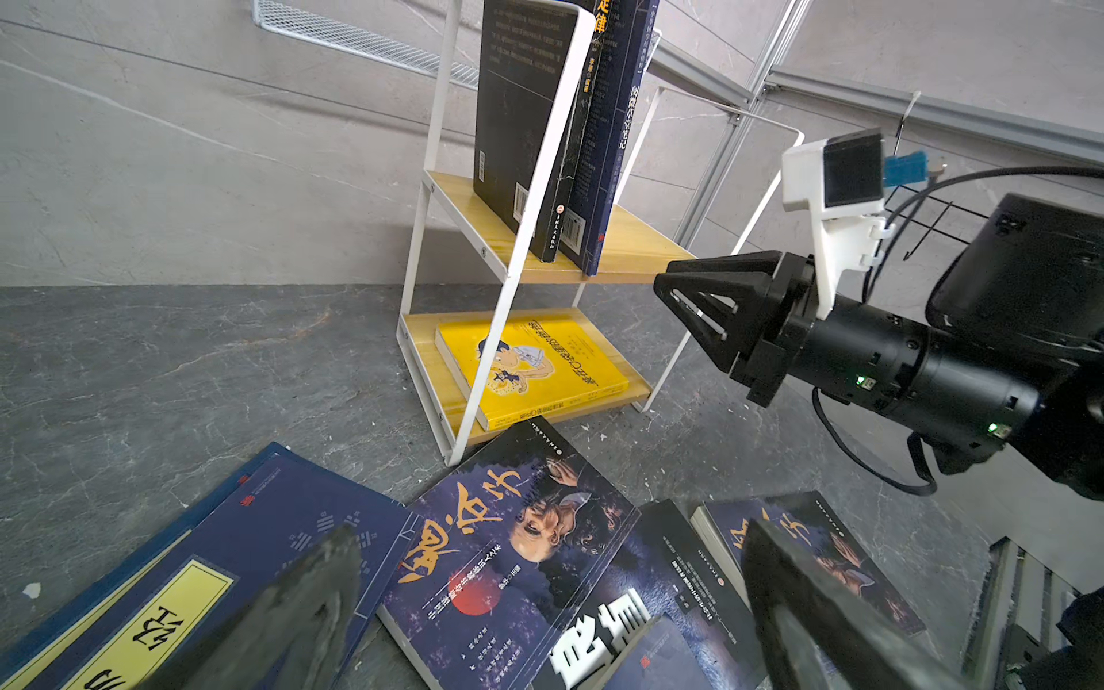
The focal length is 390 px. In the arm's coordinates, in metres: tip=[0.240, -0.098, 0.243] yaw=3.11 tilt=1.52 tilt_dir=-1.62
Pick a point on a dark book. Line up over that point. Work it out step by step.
Dark book: pixel (526, 528)
Where the gripper would land: below the image
Offset right in the image ~ 0.037 m
Offset up in the image ~ 0.147 m
Image right, in the arm's axes = (cos(yaw), sin(yaw)) = (cos(3.11), sin(3.11)) = (-1.000, 0.032)
Image up, in the arm's axes = (-sin(yaw), cos(yaw)) = (-0.032, -1.000)
Move = offset right * image right + offset up * image up = 0.037 * (-1.000, 0.032) + 0.147 * (-0.032, -1.000) = (-0.042, -0.146) m
Goal = tip + move = (0.240, -0.098) + (-0.042, -0.146) = (0.198, -0.244) m
Length of the move = sqrt((-0.042)**2 + (-0.146)**2) = 0.152 m
Lined up already (within 0.02 m)? 0.152 >= 0.02, so no
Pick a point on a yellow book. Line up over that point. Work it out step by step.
Yellow book: pixel (554, 372)
Where the gripper would land: below the image
Offset right in the image ~ 0.055 m
Offset up in the image ~ 0.326 m
Image right, in the arm's axes = (cos(yaw), sin(yaw)) = (cos(3.11), sin(3.11)) = (-1.000, 0.032)
Image up, in the arm's axes = (-sin(yaw), cos(yaw)) = (-0.032, -1.000)
Move = offset right * image right + offset up * image up = 0.055 * (-1.000, 0.032) + 0.326 * (-0.032, -1.000) = (-0.065, -0.324) m
Goal = tip + move = (0.240, -0.098) + (-0.065, -0.324) = (0.175, -0.422) m
Length of the move = sqrt((-0.065)**2 + (-0.324)**2) = 0.330 m
Lined up already (within 0.02 m)? 0.330 >= 0.02, so no
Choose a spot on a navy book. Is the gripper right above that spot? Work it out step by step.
Navy book: pixel (627, 39)
Where the gripper would land: below the image
Offset right in the image ~ 0.013 m
Offset up in the image ~ 0.231 m
Image right, in the arm's axes = (cos(yaw), sin(yaw)) = (cos(3.11), sin(3.11)) = (-1.000, 0.032)
Image up, in the arm's axes = (-sin(yaw), cos(yaw)) = (-0.032, -1.000)
Move = offset right * image right + offset up * image up = 0.013 * (-1.000, 0.032) + 0.231 * (-0.032, -1.000) = (-0.020, -0.231) m
Goal = tip + move = (0.240, -0.098) + (-0.020, -0.231) = (0.220, -0.329) m
Length of the move = sqrt((-0.020)**2 + (-0.231)**2) = 0.232 m
Lined up (within 0.02 m)? 0.232 >= 0.02, so no
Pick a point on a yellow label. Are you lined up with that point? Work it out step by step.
Yellow label: pixel (170, 616)
Where the gripper would land: below the image
Offset right in the image ~ -0.171 m
Offset up in the image ~ 0.061 m
Image right, in the arm's axes = (cos(yaw), sin(yaw)) = (cos(3.11), sin(3.11)) = (-1.000, 0.032)
Image up, in the arm's axes = (-sin(yaw), cos(yaw)) = (-0.032, -1.000)
Move = offset right * image right + offset up * image up = -0.171 * (-1.000, 0.032) + 0.061 * (-0.032, -1.000) = (0.169, -0.066) m
Goal = tip + move = (0.240, -0.098) + (0.169, -0.066) = (0.409, -0.164) m
Length of the move = sqrt(0.169**2 + (-0.066)**2) = 0.181 m
Lined up (within 0.02 m)? 0.181 >= 0.02, so no
